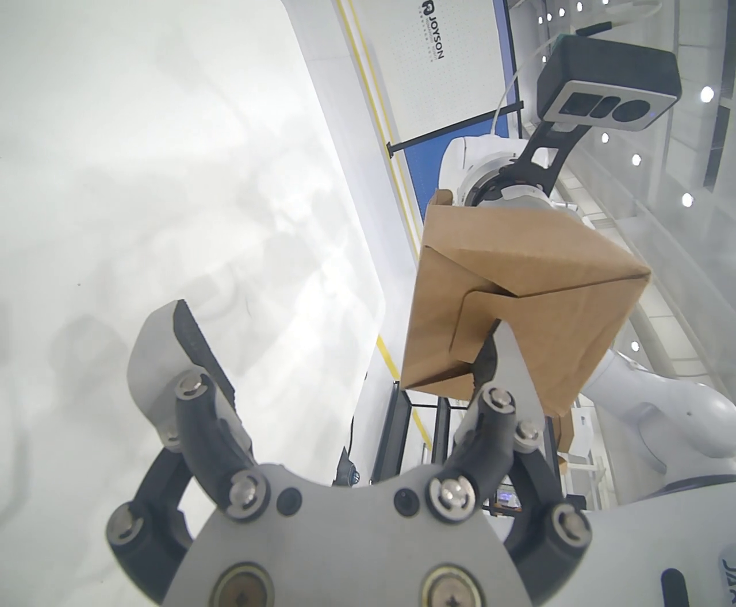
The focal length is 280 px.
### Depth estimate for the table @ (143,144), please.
The camera is 20.2 cm from the table @ (143,144).

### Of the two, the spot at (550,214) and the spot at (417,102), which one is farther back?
The spot at (417,102) is the farther one.

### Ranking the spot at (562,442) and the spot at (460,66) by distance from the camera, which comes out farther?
Probably the spot at (460,66).

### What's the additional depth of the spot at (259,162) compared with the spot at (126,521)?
By about 25.6 cm.

